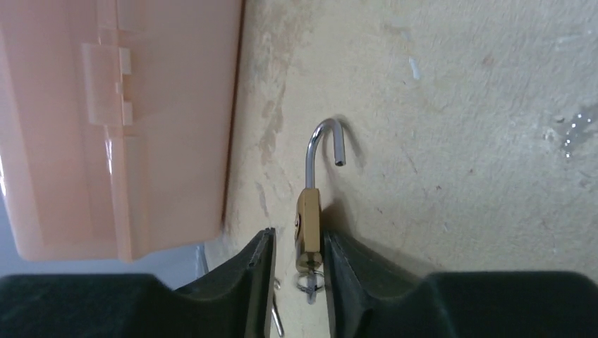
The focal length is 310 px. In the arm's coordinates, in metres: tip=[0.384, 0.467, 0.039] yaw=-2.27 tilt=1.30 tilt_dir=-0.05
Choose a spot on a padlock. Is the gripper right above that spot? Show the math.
Padlock: pixel (309, 228)
Where the gripper would land: (300, 227)
Error right in the image: about 0.017 m
Error up in the image: about 0.001 m
Image right, in the arm's axes = (cos(yaw), sin(yaw)) = (cos(-2.27), sin(-2.27)) = (-0.644, -0.765)
Image up, in the arm's axes = (-sin(yaw), cos(yaw)) = (0.765, -0.644)
Move = error right * image right + error up * image up = 0.017 * (-0.644, -0.765) + 0.001 * (0.765, -0.644) = (-0.010, -0.014) m
Goal = tip + move = (0.384, 0.467) + (-0.010, -0.014) = (0.374, 0.453) m
Distance to move = sqrt((-0.010)^2 + (-0.014)^2) = 0.017 m
Lined up (within 0.02 m)? 0.017 < 0.02, so yes
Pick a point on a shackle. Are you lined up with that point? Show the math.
Shackle: pixel (310, 158)
Where the gripper would land: (300, 227)
Error right in the image: about -0.008 m (as if seen from straight overhead; perspective puts the point's pixel right of the landing spot)
Error up in the image: about 0.035 m
Image right, in the arm's axes = (cos(yaw), sin(yaw)) = (cos(-2.27), sin(-2.27)) = (-0.644, -0.765)
Image up, in the arm's axes = (-sin(yaw), cos(yaw)) = (0.765, -0.644)
Move = error right * image right + error up * image up = -0.008 * (-0.644, -0.765) + 0.035 * (0.765, -0.644) = (0.032, -0.016) m
Goal = tip + move = (0.384, 0.467) + (0.032, -0.016) = (0.416, 0.451) m
Distance to move = sqrt(0.032^2 + (-0.016)^2) = 0.036 m
Lined up (within 0.02 m)? 0.036 >= 0.02, so no
